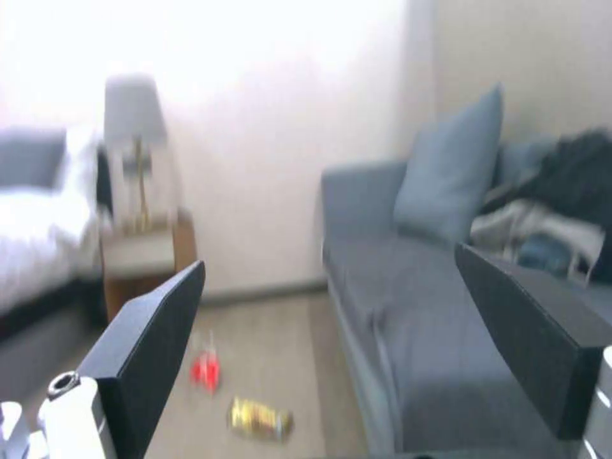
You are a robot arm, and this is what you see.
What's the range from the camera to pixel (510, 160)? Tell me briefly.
Somewhere near 1.131 metres.
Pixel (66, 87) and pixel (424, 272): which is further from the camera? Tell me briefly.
Pixel (66, 87) lies farther out.
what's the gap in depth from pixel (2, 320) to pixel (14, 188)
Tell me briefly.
About 0.355 metres further away.
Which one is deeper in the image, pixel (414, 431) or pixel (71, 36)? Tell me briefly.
It would be pixel (71, 36).
